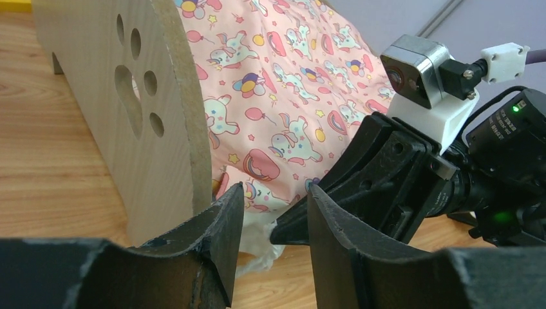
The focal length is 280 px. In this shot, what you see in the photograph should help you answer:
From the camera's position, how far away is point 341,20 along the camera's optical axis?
47.8cm

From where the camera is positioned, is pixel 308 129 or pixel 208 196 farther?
pixel 308 129

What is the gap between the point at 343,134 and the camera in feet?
1.027

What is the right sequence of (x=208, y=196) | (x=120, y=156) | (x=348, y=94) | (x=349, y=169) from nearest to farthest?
(x=208, y=196) → (x=349, y=169) → (x=120, y=156) → (x=348, y=94)

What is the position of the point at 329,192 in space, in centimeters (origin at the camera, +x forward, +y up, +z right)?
(20.8, -2.6, 3.9)

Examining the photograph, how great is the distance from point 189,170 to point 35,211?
0.236 meters

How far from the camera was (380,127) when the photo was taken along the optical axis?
20.1 centimetres

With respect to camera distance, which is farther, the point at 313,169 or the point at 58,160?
the point at 58,160

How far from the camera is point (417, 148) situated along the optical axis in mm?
177

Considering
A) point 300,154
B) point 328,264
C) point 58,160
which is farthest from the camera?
point 58,160

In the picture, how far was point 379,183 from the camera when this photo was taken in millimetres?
190

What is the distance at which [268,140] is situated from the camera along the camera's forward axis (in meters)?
0.263

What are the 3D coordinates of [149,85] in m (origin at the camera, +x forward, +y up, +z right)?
(0.160, 0.042, -0.074)

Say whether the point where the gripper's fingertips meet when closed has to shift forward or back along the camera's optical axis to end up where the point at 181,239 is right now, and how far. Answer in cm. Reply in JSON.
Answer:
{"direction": "back", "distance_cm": 7.3}

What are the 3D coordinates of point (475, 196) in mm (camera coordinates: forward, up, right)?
(234, -33, 168)

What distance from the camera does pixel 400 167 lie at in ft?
0.601

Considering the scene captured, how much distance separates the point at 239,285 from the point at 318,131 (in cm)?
20.1

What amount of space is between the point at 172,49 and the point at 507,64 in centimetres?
19.0

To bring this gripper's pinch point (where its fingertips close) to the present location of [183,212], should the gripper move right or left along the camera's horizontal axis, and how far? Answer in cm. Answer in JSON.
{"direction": "left", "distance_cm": 5.6}

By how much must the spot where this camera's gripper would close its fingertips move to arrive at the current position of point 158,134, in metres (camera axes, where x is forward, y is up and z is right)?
(0.017, 0.031, -0.071)

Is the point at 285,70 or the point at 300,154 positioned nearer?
the point at 300,154

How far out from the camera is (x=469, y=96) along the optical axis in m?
0.175

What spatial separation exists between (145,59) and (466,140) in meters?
0.250

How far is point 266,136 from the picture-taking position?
26.3 centimetres

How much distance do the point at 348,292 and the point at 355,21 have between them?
87.8 cm

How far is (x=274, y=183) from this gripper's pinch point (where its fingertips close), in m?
0.096

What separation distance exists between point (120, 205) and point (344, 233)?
306 mm
